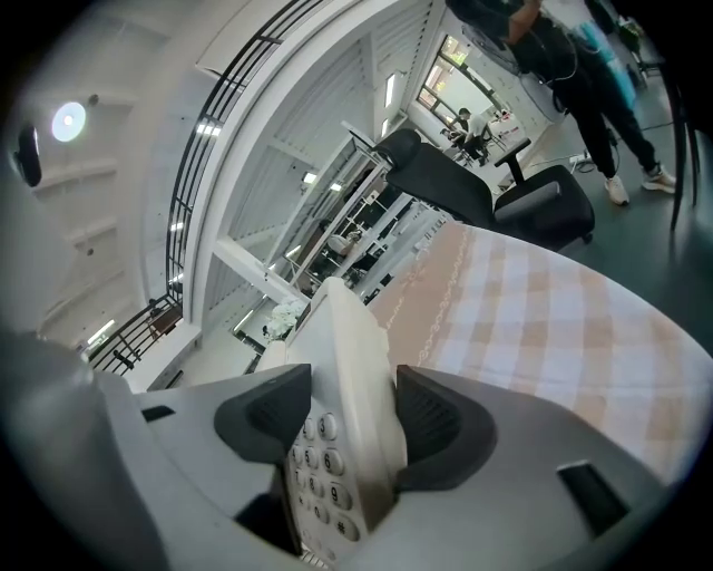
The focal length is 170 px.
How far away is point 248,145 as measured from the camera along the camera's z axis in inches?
50.99

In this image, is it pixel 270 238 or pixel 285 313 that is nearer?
pixel 285 313

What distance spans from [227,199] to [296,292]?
148.4cm

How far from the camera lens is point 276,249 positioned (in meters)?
1.979

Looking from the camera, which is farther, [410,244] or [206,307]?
[206,307]

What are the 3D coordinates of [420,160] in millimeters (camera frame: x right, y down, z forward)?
(323, -603, 682)

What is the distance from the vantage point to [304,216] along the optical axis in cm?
218.4

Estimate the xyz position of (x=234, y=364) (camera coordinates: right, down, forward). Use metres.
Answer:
(-3.324, 2.243, 3.810)

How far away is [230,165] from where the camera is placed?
4.583 feet

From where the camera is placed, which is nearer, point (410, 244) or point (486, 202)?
point (486, 202)

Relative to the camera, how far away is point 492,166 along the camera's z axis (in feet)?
8.054

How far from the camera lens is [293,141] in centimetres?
208.8

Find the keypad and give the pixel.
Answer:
[314, 453]

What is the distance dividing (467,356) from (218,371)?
5395mm

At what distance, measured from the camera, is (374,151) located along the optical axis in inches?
25.69

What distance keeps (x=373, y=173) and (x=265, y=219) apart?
9.348ft

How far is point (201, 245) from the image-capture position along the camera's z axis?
1914mm

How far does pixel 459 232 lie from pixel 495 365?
34.0 cm
